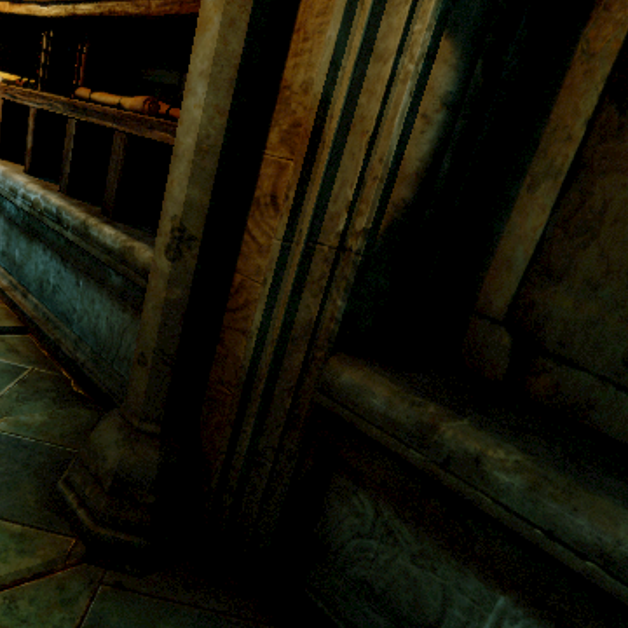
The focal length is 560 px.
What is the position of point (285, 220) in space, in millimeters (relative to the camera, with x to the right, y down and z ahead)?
(-92, -254, 1553)

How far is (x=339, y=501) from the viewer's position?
1847mm

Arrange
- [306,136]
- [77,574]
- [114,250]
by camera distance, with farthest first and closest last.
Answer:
1. [114,250]
2. [77,574]
3. [306,136]

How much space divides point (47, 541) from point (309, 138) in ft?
4.82

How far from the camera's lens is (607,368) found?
1680mm

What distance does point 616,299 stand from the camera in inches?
65.6

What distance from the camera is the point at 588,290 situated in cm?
171

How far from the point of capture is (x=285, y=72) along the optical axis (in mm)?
1581

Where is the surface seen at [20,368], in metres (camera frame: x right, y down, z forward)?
(-1.55, 0.29, 2.70)

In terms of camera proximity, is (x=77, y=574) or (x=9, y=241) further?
(x=9, y=241)

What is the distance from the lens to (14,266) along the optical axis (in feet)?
11.8

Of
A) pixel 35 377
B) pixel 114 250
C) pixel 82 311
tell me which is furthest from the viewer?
pixel 82 311

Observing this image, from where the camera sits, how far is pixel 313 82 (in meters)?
1.51

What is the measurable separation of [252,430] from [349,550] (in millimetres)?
512

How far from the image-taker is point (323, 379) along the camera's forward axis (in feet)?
5.51

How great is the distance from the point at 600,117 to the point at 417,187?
532 mm

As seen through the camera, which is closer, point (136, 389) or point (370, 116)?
point (370, 116)

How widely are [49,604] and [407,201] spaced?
1527 mm

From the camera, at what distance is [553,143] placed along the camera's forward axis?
1.76 metres

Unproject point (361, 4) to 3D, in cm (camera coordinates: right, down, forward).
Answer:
(10, -76, 144)

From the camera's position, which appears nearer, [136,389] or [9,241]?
[136,389]

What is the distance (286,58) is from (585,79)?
818mm

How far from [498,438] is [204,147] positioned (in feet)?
3.49
